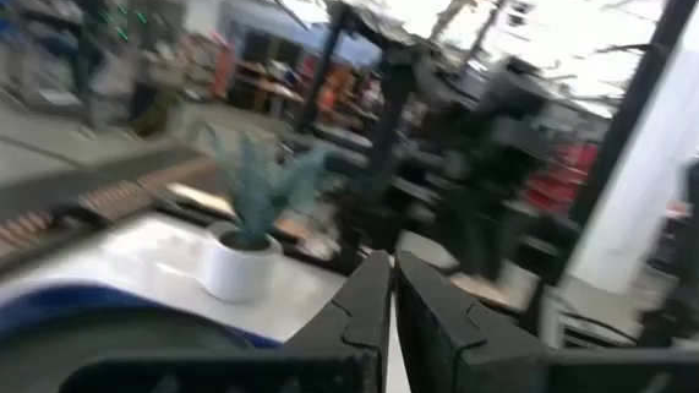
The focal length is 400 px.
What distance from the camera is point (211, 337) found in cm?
43.1

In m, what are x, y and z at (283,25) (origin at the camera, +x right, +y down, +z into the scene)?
(-0.819, -2.131, 4.939)

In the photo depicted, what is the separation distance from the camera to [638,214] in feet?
11.696

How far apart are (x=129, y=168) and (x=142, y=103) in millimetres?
1568

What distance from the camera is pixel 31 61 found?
415.3 centimetres

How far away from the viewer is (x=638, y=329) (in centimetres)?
76.3

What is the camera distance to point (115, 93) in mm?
4561

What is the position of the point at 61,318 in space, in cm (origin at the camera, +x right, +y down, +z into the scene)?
(-27.5, 11.7, 37.9)

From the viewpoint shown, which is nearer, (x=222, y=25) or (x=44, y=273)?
(x=44, y=273)

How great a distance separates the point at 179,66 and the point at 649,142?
516.9cm

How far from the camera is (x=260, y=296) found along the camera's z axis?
22.86 inches

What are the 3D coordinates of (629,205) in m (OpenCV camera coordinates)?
(2.572, 0.079, 3.560)

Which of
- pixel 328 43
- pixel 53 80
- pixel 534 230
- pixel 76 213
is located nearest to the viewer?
pixel 534 230

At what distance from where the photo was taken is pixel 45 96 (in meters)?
4.272

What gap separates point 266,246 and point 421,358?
1.776 feet

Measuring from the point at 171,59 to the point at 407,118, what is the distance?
16.759 feet

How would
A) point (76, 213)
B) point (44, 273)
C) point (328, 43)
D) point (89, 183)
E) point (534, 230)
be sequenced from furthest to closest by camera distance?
point (89, 183) → point (328, 43) → point (76, 213) → point (44, 273) → point (534, 230)

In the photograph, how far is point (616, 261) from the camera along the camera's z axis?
3.696m

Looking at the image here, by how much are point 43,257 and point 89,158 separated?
11.401ft

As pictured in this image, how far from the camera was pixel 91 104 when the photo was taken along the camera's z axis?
14.611ft

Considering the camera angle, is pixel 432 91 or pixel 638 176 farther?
pixel 638 176

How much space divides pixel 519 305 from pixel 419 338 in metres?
0.857

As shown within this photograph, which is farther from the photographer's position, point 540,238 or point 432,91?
point 432,91
